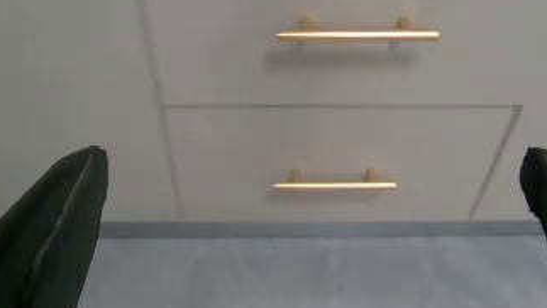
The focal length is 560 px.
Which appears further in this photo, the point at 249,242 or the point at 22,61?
the point at 249,242

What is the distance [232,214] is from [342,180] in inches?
6.59

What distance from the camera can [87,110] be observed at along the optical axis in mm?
624

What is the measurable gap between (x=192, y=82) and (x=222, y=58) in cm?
4.7

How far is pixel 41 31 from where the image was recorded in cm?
54.3

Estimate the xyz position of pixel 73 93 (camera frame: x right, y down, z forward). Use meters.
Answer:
(-0.217, -0.065, 0.604)

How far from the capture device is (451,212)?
81.4 cm

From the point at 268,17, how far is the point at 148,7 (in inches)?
4.51

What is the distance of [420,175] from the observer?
740 mm

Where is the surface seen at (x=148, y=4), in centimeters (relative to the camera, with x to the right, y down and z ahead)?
(-11.7, -14.1, 52.5)

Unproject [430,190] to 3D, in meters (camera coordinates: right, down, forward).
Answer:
(0.220, 0.051, 0.768)

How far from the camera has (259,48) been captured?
57.0 centimetres

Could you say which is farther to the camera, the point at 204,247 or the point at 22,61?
the point at 204,247

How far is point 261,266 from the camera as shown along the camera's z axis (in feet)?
2.595

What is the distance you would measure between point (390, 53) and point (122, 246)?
478 millimetres

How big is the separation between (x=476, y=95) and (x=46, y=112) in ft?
1.599

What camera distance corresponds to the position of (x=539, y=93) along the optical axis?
0.635 m

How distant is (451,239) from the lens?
82.4cm

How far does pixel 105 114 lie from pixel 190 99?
10.0cm

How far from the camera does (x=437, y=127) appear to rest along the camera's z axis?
0.672 m
